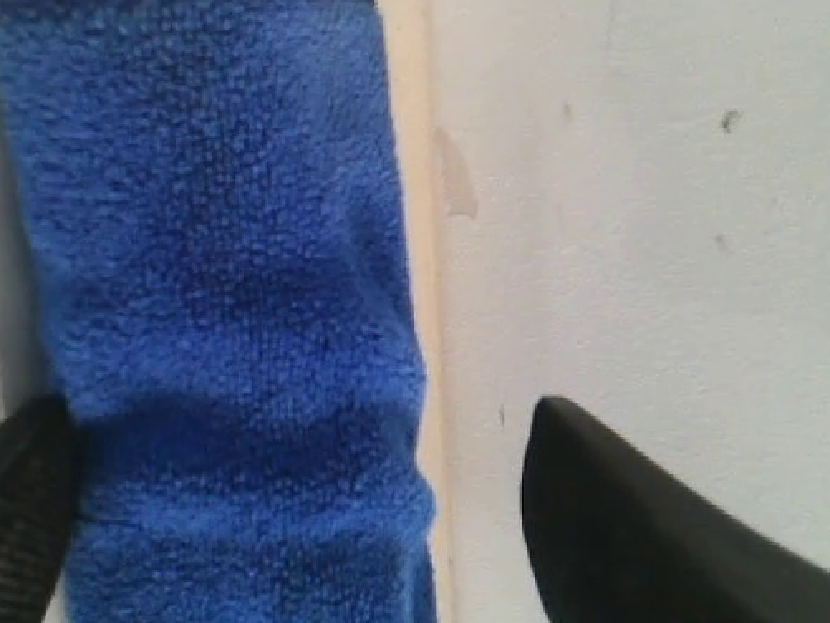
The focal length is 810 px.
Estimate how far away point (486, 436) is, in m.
0.20
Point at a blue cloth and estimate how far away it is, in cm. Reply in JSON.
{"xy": [214, 237], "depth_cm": 10.8}
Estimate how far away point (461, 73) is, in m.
0.19
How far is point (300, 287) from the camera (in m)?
0.11
